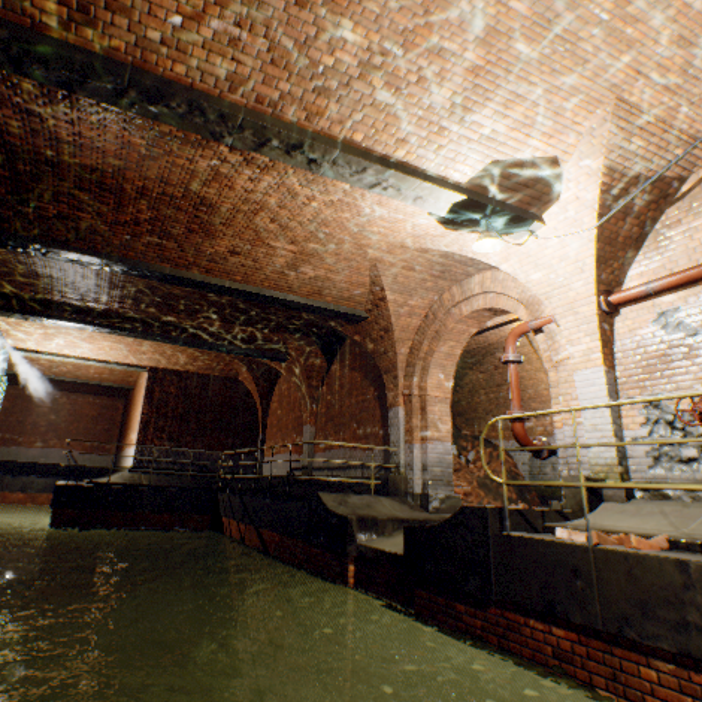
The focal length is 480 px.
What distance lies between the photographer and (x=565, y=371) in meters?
8.02

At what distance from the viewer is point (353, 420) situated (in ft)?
45.1

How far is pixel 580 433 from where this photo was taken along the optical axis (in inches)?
302

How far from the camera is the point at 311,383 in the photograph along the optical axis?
15.8 m

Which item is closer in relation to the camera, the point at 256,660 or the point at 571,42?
the point at 571,42

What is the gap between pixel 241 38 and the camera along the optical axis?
14.8 feet

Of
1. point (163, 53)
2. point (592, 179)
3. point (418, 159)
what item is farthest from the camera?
point (592, 179)

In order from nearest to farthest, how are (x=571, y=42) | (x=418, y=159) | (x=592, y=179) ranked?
(x=571, y=42) < (x=418, y=159) < (x=592, y=179)

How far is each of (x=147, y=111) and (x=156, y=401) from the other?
14.7m

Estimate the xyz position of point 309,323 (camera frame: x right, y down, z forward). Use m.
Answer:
(-1.24, -0.83, 13.66)

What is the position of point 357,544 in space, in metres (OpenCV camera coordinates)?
(0.06, 3.34, 8.69)

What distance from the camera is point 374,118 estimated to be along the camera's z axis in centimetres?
556

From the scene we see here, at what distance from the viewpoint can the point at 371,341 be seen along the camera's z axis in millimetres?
12188

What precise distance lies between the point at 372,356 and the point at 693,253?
7065 mm

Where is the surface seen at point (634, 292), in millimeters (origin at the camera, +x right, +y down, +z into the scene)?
(3929, -868, 7149)

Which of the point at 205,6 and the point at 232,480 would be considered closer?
the point at 205,6

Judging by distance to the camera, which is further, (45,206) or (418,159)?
(45,206)

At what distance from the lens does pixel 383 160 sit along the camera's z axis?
6.09 m

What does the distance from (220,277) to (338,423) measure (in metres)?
6.39

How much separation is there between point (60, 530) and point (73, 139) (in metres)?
12.3

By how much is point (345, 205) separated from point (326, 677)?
8040mm

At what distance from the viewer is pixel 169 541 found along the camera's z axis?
15.3 m

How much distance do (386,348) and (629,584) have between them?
7.72 meters
